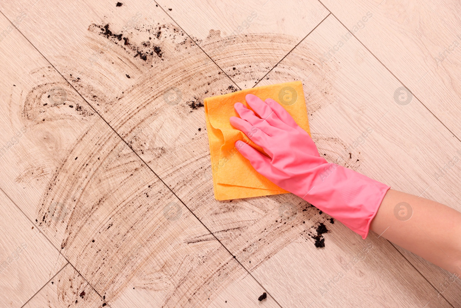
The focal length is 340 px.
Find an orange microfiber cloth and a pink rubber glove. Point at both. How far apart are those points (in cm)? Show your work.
Orange microfiber cloth: at (227, 136), depth ≈ 54.0 cm
Pink rubber glove: at (305, 166), depth ≈ 54.1 cm
Difference across the image ≈ 13.3 cm
Depth difference = 54.1 - 54.0 = 0.1 cm
Straight-line distance = sqrt(difference across the image^2 + depth difference^2) = sqrt(13.3^2 + 0.1^2) = 13.3 cm
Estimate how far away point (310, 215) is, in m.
0.559
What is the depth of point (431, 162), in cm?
56.2
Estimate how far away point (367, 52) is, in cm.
57.6
